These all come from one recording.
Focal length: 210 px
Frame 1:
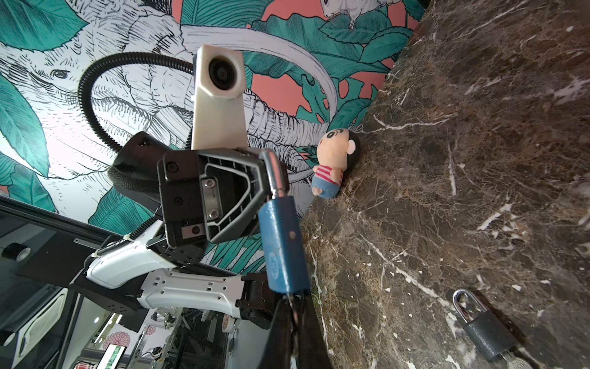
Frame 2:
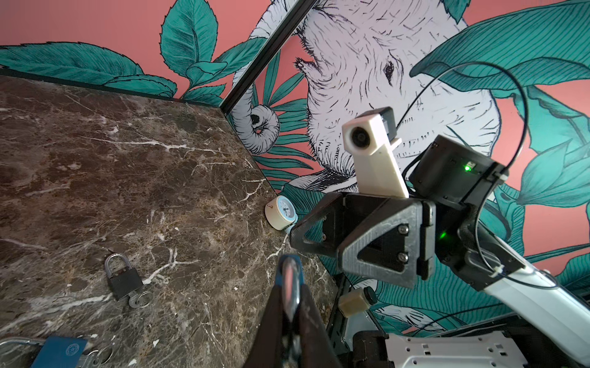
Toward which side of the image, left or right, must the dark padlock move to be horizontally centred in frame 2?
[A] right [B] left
[A]
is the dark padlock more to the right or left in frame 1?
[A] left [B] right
[B]
